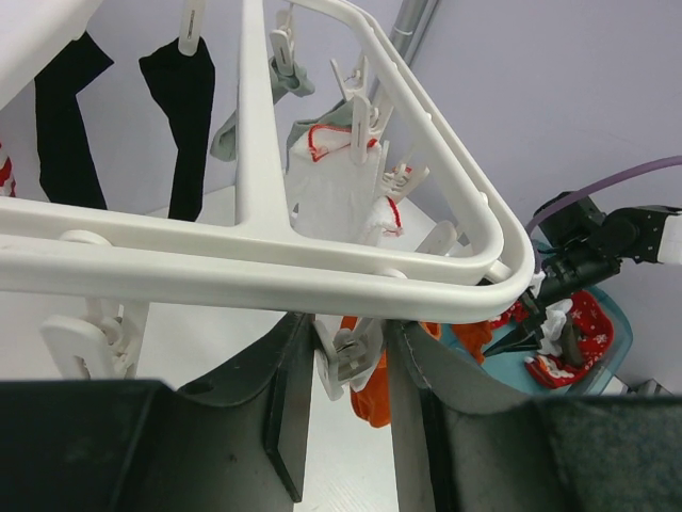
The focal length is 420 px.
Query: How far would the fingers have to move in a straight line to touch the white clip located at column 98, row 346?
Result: roughly 78 mm
